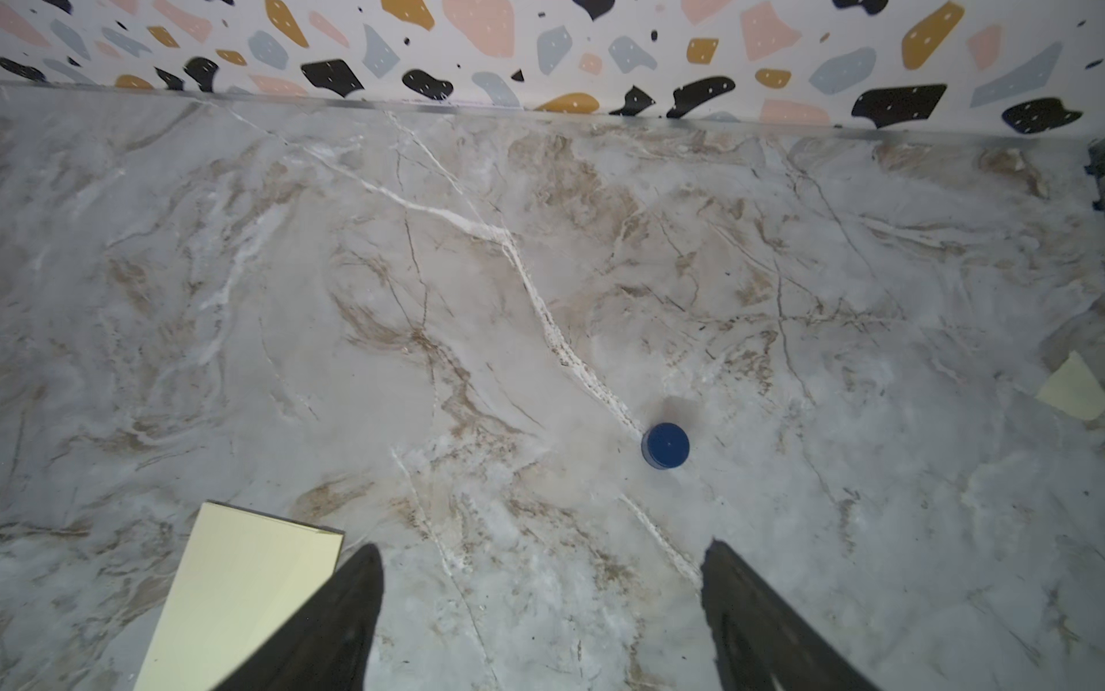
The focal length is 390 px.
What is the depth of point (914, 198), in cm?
28.3
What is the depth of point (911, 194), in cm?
28.5
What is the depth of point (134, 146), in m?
0.388
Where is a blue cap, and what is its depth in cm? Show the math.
Location: (665, 445)
Opposite edges: (641, 449), (689, 443)
Span in the image = √((689 − 641)² + (449 − 443)²) = 48 px
Real span ≈ 2.8 cm
Depth = focal length × real span ÷ span in the image = 390 × 2.8 ÷ 48 = 22.8 cm
